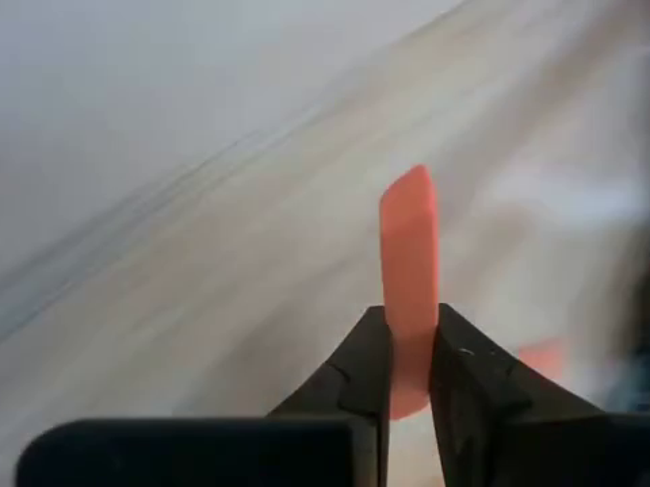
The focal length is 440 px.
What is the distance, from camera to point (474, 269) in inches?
7.82

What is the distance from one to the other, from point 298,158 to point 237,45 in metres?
0.03

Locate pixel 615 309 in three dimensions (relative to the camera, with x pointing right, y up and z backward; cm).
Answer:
(27.5, -6.2, -38.6)

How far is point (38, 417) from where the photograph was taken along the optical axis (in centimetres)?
9.3

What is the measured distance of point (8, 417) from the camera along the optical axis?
0.295 feet

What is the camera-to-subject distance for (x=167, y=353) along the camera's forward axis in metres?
0.11

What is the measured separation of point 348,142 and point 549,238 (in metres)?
0.18

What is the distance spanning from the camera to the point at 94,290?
96mm

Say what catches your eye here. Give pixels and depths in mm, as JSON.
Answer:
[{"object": "short stubby orange stick", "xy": [406, 276], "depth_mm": 88}]

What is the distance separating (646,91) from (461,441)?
39.7 cm

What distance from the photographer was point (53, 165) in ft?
0.29

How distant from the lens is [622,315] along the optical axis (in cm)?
41.0

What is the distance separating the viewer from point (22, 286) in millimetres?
88

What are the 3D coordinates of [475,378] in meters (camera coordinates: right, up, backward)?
(0.024, -0.021, -0.067)

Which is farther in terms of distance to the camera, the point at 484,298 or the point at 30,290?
the point at 484,298

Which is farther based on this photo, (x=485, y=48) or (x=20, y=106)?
(x=485, y=48)

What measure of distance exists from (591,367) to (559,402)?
38.0cm
